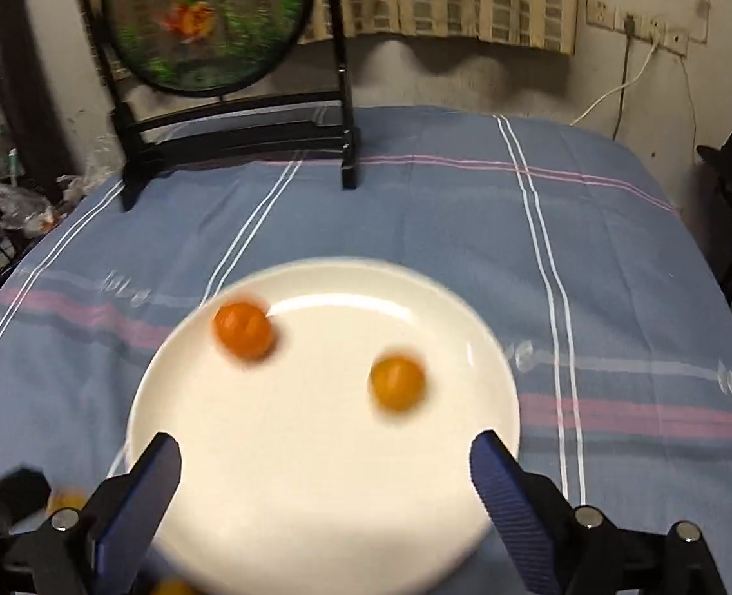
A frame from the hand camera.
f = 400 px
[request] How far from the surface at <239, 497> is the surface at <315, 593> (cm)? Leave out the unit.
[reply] 8.3
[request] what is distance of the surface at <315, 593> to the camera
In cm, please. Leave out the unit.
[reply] 16.2
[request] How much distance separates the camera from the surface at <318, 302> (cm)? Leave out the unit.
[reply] 31.8
